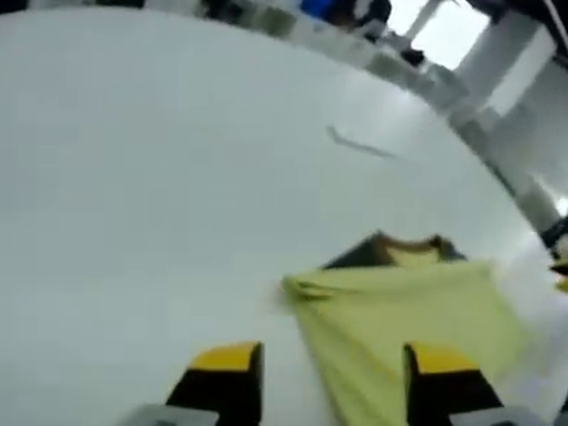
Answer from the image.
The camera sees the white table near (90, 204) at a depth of 22 cm.
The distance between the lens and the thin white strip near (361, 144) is 51 cm.
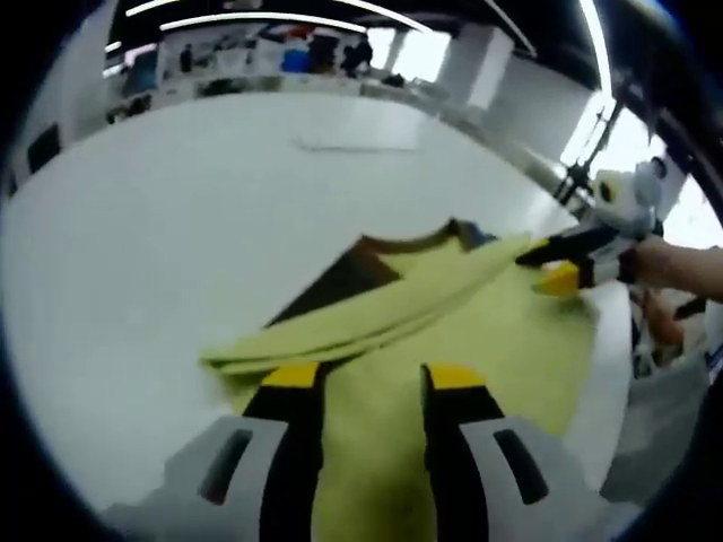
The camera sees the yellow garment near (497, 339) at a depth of 17 cm.
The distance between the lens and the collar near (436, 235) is 24 cm.
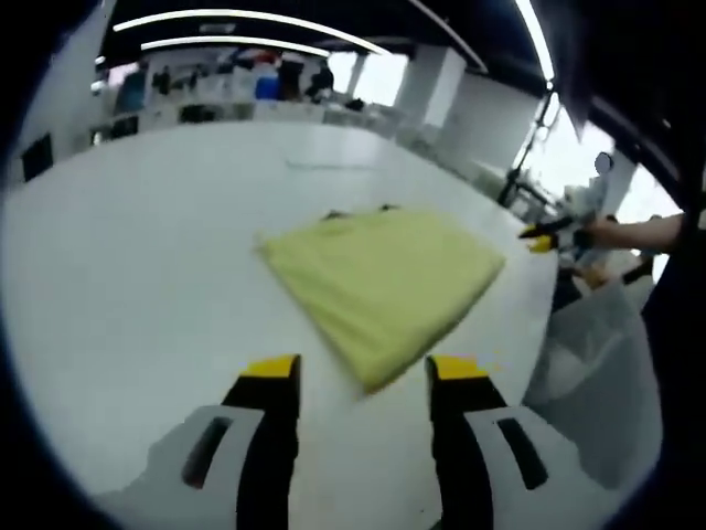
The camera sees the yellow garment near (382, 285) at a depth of 27 cm.
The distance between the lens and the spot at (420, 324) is 24 cm.
